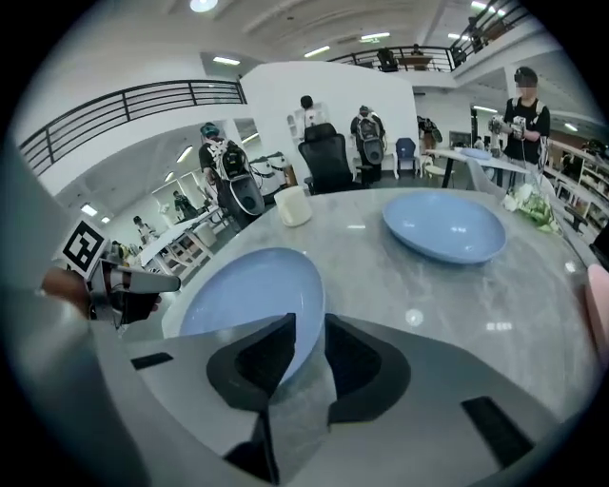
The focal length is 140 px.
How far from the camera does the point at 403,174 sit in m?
2.63

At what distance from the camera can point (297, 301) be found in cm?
20.9

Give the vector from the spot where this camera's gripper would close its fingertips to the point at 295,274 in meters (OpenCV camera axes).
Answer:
(-0.014, -0.002, 0.138)

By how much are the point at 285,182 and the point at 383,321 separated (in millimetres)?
3779

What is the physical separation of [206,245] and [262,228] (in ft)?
8.62

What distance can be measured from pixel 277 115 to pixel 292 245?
4.12 m

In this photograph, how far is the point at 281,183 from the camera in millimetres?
3460

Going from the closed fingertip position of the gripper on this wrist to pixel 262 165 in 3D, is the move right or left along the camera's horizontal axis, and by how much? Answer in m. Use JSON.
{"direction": "left", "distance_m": 0.994}

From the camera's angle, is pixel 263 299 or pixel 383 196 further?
pixel 383 196

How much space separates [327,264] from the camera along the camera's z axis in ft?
0.82

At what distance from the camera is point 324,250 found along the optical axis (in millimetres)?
285

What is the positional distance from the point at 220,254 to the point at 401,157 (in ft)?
11.72

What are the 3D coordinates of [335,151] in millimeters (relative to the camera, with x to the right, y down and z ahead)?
(306, -1020, 1390)

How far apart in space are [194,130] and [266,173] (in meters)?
2.15

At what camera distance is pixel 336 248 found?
0.28 meters

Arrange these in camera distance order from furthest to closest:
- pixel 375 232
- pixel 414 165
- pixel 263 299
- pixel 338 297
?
pixel 414 165 → pixel 375 232 → pixel 263 299 → pixel 338 297

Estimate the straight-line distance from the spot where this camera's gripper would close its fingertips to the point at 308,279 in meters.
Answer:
0.11

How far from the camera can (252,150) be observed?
3.91 meters

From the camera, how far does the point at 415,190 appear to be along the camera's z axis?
38.5cm

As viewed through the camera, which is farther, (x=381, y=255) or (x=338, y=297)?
(x=381, y=255)

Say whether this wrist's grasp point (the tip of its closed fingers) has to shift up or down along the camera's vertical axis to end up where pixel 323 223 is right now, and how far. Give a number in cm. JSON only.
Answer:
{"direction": "up", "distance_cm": 11.1}

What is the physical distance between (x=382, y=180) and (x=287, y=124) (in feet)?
8.51

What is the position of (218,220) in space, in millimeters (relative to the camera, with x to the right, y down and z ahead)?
(-2141, -596, 3101)

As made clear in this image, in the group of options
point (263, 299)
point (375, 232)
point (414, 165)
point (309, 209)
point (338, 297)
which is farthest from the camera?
point (414, 165)

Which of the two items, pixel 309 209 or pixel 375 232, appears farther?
pixel 309 209

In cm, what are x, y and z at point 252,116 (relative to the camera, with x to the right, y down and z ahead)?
(-149.7, -351.7, 299.7)

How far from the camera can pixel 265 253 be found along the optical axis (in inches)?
11.18
